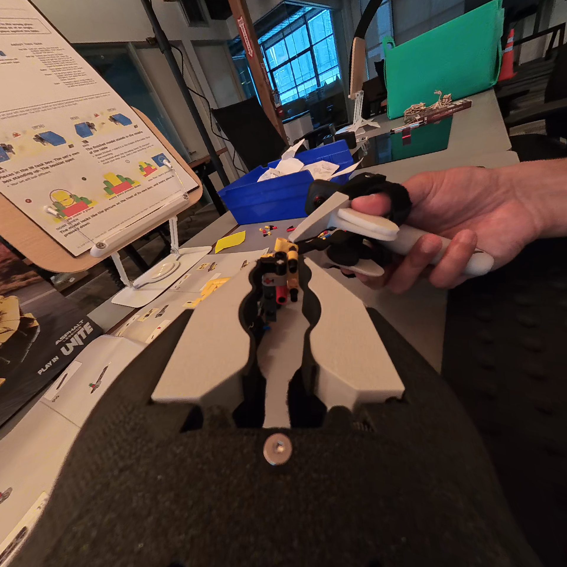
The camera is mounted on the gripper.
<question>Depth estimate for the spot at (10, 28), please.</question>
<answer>16.3 in</answer>
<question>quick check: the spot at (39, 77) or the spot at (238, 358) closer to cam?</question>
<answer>The spot at (238, 358)</answer>
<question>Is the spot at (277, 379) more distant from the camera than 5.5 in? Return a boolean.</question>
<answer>True</answer>
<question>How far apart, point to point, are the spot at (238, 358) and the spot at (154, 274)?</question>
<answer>22.7 in</answer>
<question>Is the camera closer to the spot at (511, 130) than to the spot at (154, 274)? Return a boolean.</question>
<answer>False</answer>
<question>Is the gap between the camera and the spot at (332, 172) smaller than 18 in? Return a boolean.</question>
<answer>False</answer>
